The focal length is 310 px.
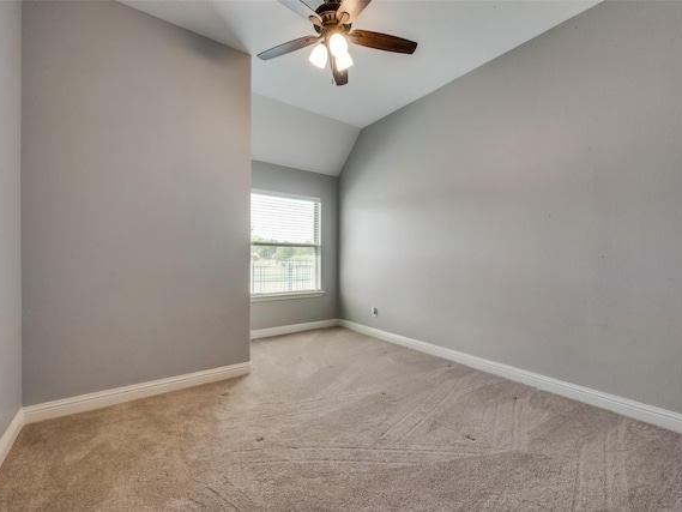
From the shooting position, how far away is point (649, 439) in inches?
69.3

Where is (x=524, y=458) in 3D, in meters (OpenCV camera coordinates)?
(0.99, 1.09, 1.62)

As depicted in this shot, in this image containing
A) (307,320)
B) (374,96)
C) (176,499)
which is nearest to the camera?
(176,499)

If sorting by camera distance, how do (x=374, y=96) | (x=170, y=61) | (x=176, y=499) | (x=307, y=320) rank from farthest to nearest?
(x=307, y=320), (x=374, y=96), (x=170, y=61), (x=176, y=499)

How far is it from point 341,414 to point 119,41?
3.08 metres

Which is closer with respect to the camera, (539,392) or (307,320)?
(539,392)

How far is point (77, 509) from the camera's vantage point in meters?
1.33

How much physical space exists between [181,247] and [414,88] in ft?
9.13

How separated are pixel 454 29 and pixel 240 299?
2.86m

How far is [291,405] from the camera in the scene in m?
2.23

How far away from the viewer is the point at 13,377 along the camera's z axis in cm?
186

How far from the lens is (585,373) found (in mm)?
2213

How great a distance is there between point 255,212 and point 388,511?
11.3 ft

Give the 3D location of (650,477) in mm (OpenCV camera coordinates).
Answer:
(1519, 1087, 1463)

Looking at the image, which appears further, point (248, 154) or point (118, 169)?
point (248, 154)

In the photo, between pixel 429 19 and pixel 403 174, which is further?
pixel 403 174

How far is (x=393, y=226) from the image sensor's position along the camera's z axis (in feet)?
12.5

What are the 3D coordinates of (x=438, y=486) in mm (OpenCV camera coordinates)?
(461, 1086, 1435)

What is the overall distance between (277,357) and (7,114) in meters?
2.68

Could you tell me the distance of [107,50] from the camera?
2220 mm

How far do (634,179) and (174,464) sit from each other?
3.25 meters

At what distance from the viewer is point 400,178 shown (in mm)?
3698

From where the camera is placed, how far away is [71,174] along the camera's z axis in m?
2.11
